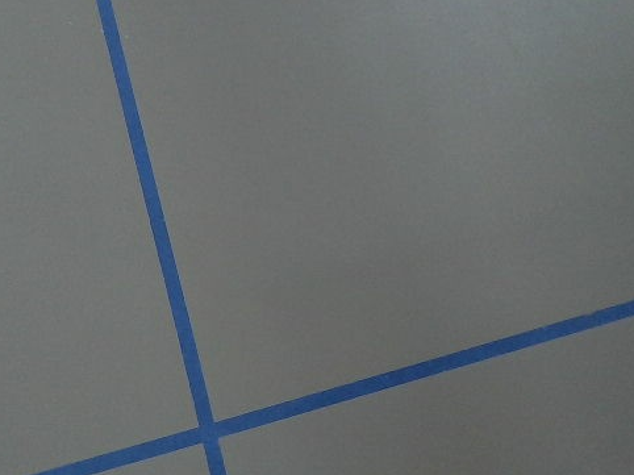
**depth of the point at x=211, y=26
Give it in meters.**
0.438

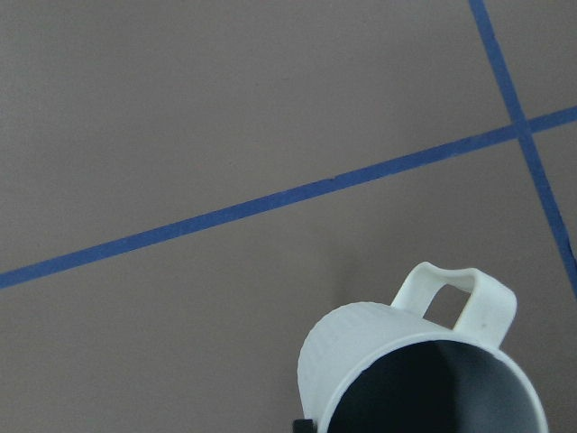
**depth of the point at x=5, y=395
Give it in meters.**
0.279

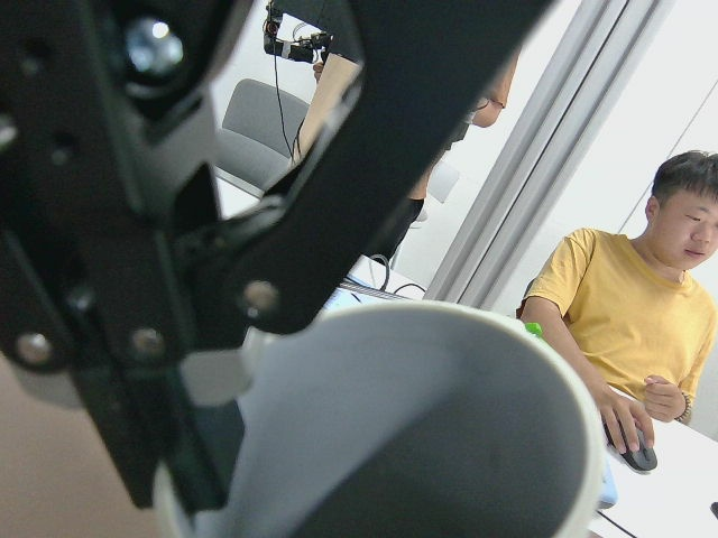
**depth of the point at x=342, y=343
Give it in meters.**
0.137

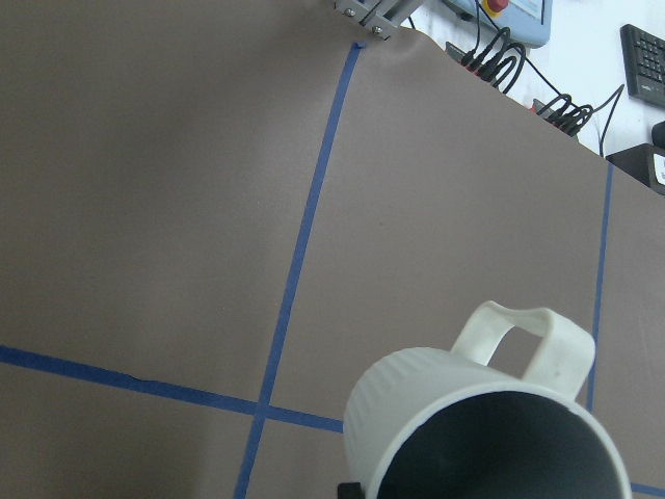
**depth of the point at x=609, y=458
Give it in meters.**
0.157

